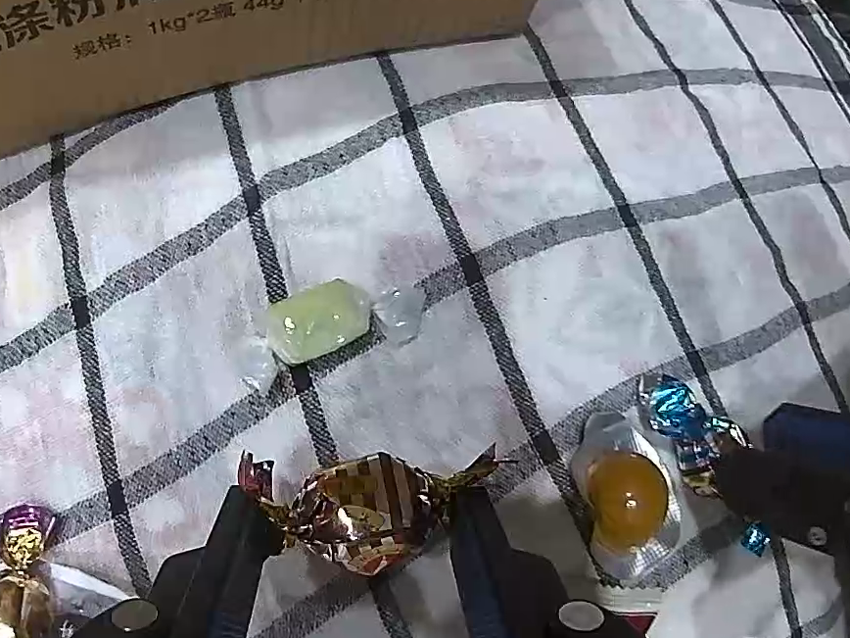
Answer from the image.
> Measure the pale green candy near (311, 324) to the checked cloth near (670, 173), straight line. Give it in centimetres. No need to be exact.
14
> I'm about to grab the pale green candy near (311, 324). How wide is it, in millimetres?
17
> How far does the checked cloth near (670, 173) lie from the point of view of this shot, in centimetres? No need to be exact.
19
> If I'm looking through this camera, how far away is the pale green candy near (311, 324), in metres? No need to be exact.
0.15
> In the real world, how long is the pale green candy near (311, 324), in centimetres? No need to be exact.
3
